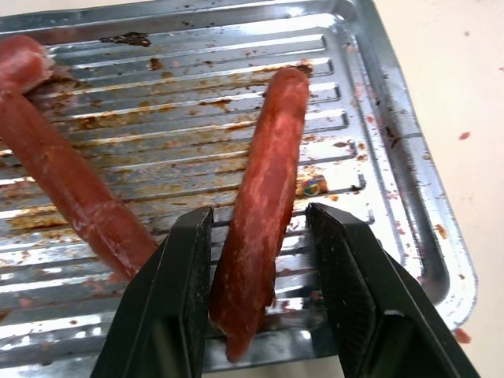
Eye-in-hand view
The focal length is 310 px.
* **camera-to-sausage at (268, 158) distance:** 93 millimetres.
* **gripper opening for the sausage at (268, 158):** 17 millimetres.
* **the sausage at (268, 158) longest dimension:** 92 millimetres.
